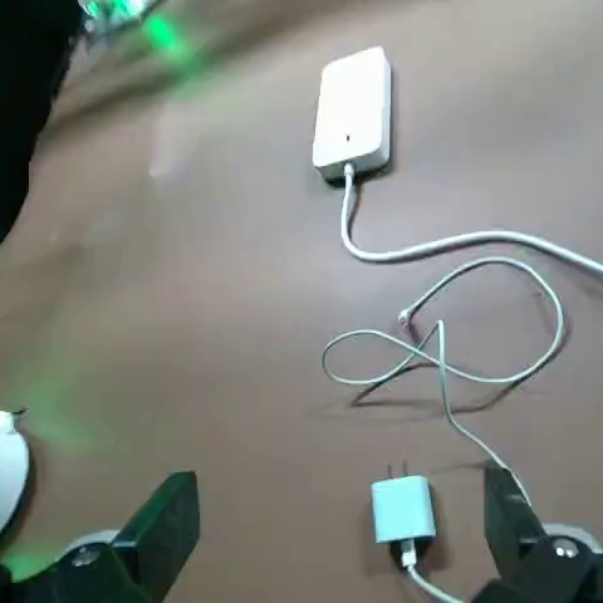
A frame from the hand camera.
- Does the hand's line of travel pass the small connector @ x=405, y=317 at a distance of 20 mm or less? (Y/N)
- N
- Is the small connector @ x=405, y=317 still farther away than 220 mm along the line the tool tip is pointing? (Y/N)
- Y
